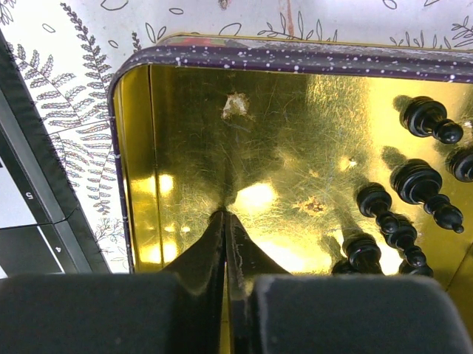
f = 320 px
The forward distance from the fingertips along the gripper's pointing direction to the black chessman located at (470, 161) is 0.014 meters.
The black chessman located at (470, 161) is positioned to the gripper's right.
